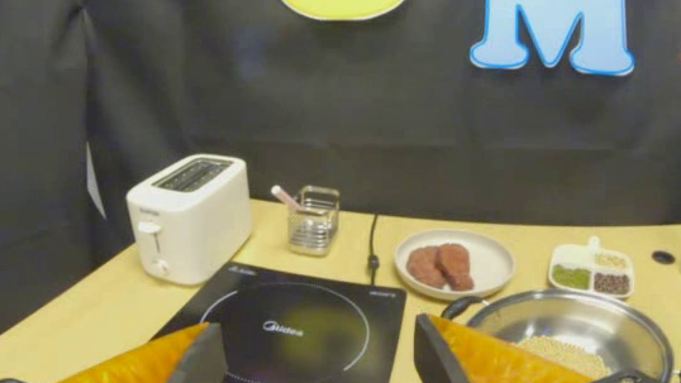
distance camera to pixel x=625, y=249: 0.701 m
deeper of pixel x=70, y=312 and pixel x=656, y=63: pixel x=656, y=63
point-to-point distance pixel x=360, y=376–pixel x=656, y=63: 0.884 m
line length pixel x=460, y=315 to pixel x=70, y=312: 0.594 m
